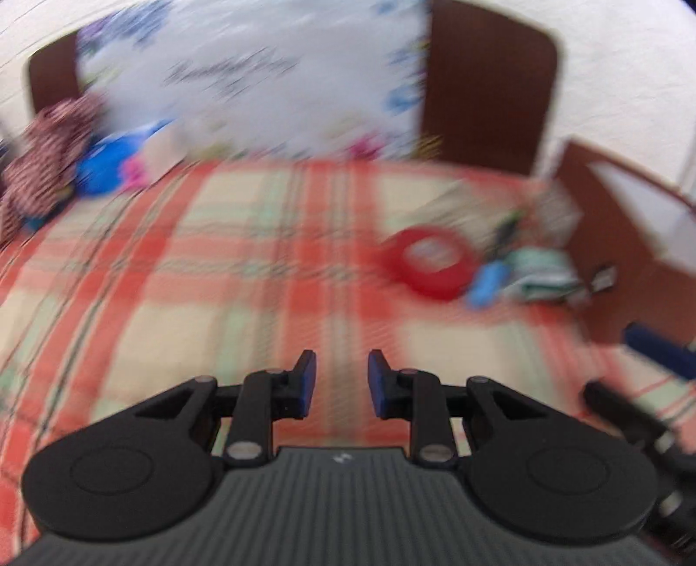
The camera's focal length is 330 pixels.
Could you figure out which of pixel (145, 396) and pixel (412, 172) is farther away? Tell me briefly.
It's pixel (412, 172).
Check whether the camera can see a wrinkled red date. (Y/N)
N
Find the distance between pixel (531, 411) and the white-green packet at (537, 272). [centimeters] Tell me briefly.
Approximately 20.1cm.
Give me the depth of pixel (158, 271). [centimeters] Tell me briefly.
Close to 24.5cm.
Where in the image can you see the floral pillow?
(261, 74)
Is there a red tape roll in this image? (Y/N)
Y
